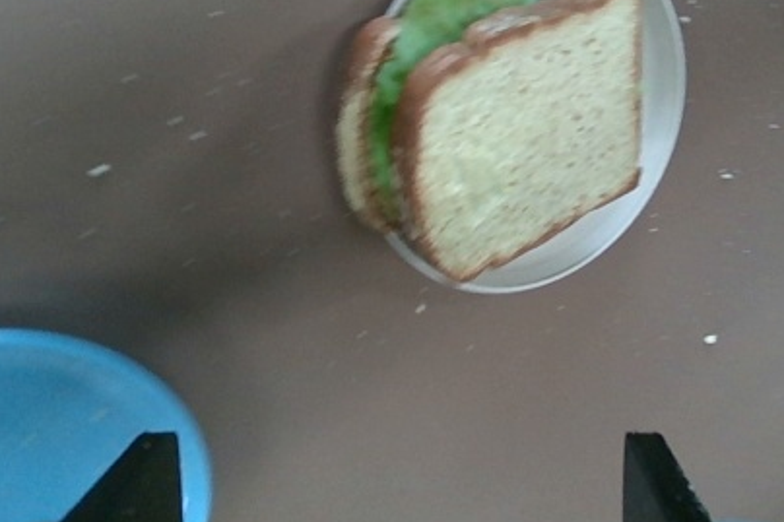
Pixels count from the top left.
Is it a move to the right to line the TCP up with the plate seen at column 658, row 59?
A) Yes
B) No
A
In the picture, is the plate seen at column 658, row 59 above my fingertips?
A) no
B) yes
B
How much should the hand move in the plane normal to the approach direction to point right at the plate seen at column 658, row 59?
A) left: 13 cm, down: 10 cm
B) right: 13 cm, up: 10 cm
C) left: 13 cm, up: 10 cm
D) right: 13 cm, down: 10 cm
B
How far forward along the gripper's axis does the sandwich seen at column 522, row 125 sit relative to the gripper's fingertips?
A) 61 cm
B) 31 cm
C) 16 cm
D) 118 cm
C
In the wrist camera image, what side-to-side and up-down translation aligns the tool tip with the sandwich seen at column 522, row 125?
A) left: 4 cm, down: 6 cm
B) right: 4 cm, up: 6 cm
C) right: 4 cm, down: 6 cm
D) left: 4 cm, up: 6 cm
B
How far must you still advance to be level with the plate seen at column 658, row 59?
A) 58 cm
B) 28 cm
B
